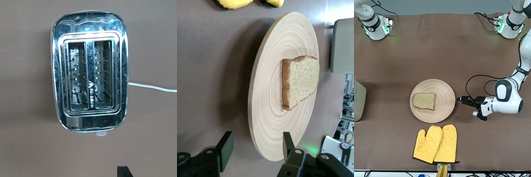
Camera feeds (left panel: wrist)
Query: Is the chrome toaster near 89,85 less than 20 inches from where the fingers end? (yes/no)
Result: Yes
